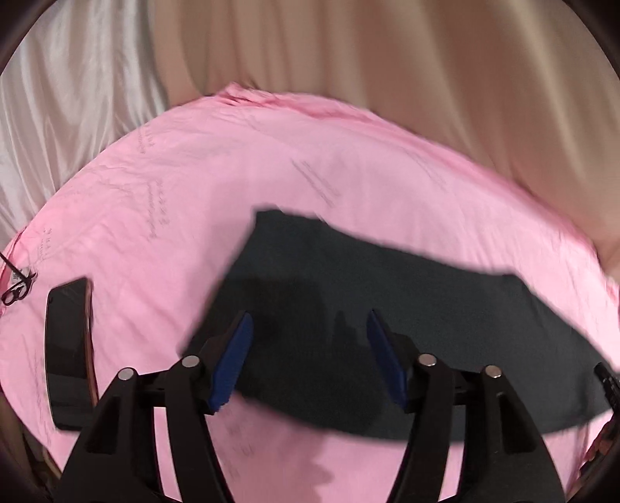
**Question:** How far does pixel (325,265) lie from the point of view of this shot?
**Answer:** roughly 19.5 cm

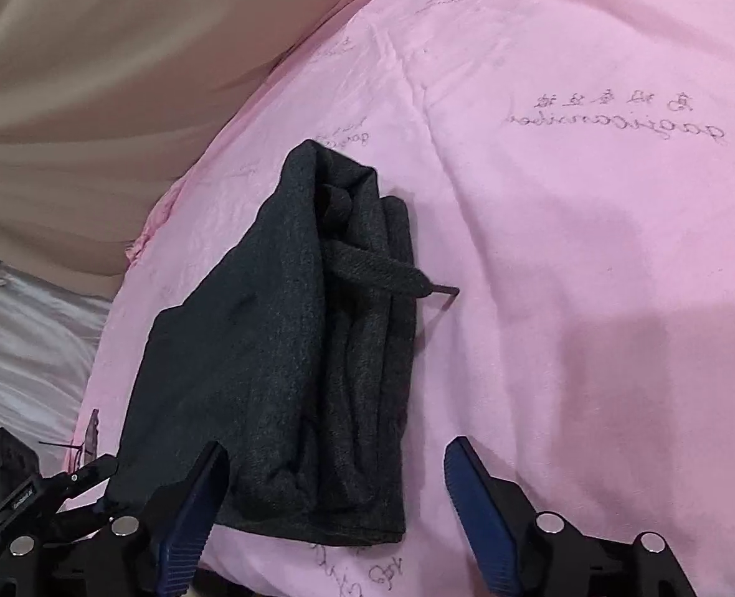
**Question:** How far does pixel (603,383) lie from the point of view of this shot?
**Answer:** roughly 10.0 cm

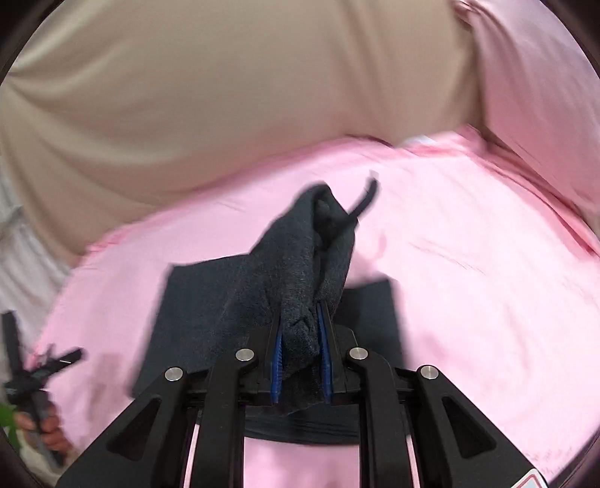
**Question:** How far does pixel (261,340) lie from the point of view of this shot?
**Answer:** roughly 8.3 cm

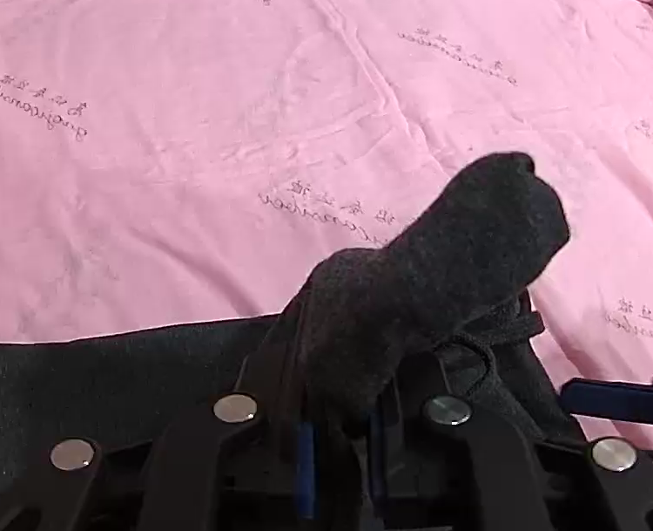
**Question:** How far does pixel (249,446) lie from the point of view of this shot?
**Answer:** roughly 8.2 cm

